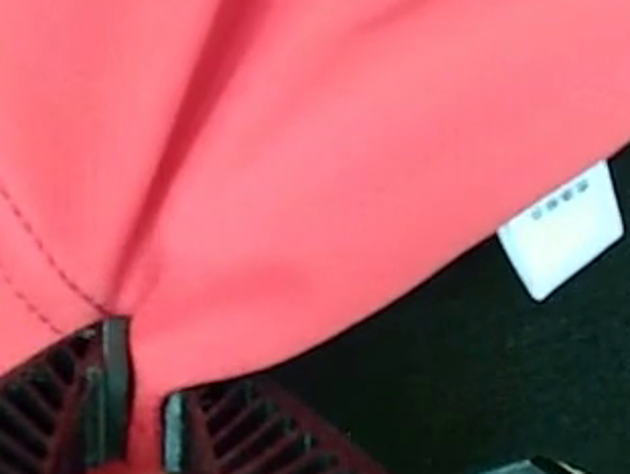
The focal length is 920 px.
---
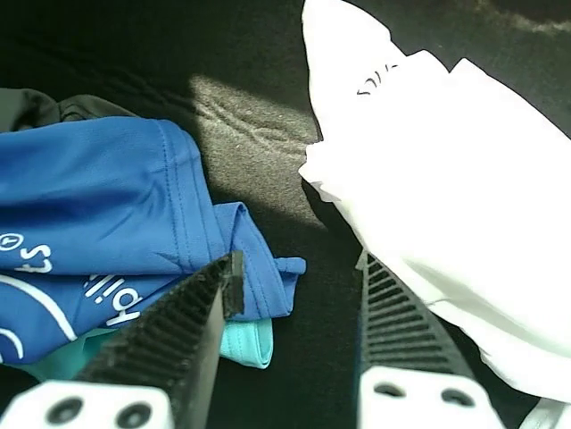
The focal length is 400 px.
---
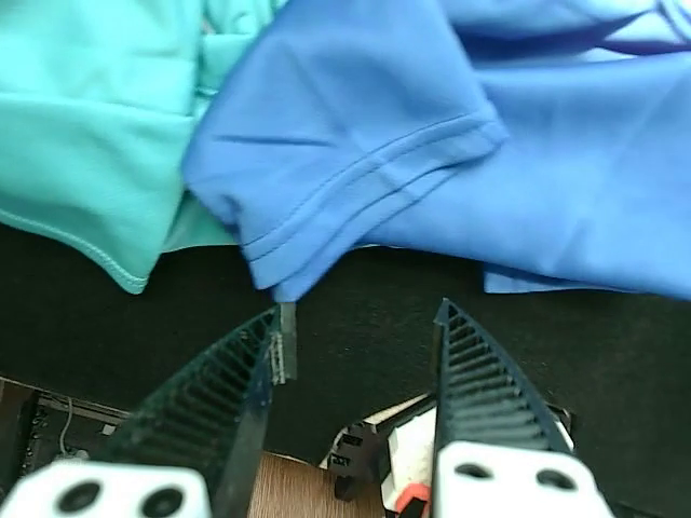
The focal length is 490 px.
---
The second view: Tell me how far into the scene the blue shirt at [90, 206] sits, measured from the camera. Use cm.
21.1 cm from the camera.

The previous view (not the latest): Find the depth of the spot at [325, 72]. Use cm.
Roughly 25.2 cm from the viewpoint.

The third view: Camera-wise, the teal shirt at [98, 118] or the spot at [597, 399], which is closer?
The teal shirt at [98, 118] is nearer.

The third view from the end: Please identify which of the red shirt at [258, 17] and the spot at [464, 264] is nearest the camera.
Looks like the red shirt at [258, 17].

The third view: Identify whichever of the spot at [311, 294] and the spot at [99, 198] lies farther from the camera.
The spot at [311, 294].

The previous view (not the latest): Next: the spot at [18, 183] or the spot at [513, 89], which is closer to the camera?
The nearer one is the spot at [18, 183].

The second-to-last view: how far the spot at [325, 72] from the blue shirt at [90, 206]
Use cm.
Somewhere around 15.6 cm.

